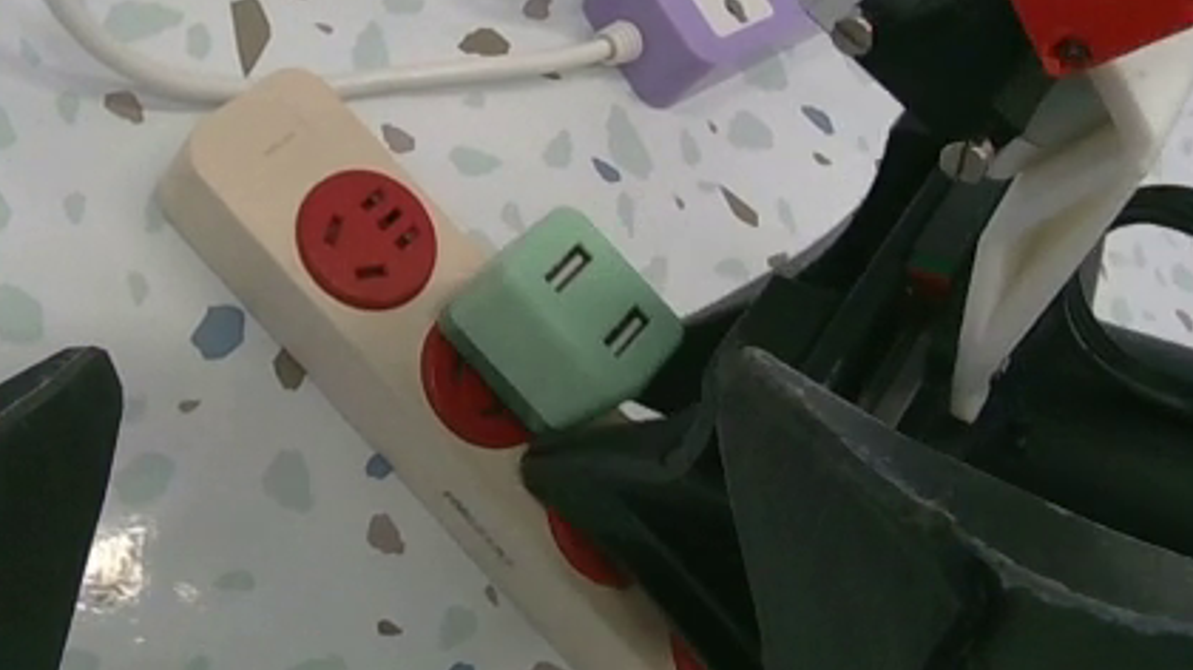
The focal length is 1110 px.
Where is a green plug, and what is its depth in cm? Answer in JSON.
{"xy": [560, 325], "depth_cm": 23.5}
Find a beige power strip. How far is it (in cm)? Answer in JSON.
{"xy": [240, 183], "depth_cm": 26.4}
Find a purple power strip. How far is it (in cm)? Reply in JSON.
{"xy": [714, 4], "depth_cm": 37.1}
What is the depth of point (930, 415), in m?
0.17
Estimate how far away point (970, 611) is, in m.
0.08
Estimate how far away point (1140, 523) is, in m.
0.16
